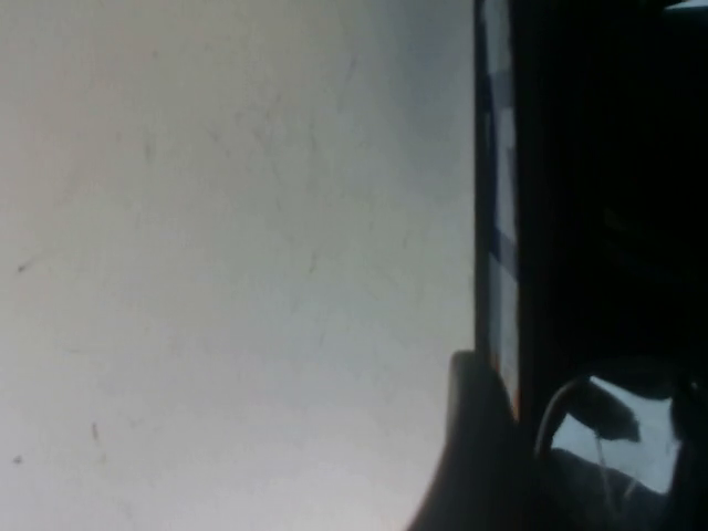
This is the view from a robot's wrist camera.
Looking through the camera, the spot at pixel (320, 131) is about 0.164 meters away.
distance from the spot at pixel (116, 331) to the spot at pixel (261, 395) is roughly 0.041 meters
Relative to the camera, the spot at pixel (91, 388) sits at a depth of 0.181 meters.
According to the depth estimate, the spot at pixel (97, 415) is 0.183 meters from the camera.
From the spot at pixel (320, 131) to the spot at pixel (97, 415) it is 0.097 meters.
